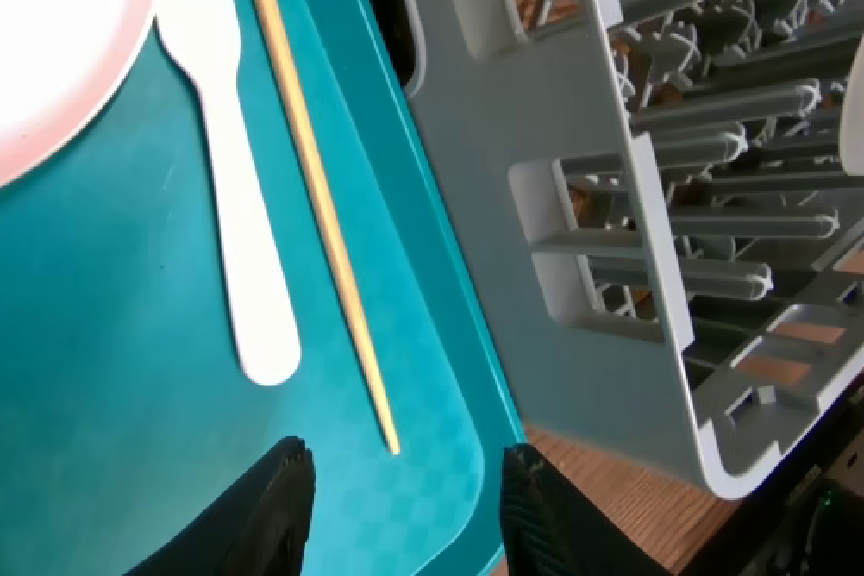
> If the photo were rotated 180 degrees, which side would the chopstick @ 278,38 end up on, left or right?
Right
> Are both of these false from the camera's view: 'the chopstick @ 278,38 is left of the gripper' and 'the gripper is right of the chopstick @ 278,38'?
No
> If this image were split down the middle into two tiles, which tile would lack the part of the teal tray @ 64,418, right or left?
Right
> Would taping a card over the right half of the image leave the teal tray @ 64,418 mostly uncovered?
Yes
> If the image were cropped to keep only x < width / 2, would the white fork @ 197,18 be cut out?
No
